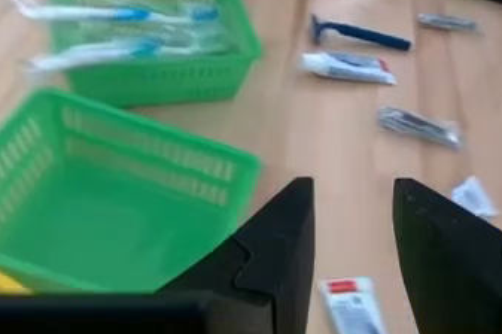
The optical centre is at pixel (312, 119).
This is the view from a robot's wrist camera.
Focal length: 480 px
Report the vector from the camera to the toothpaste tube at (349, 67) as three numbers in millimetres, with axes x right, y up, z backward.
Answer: (36, 50, -468)
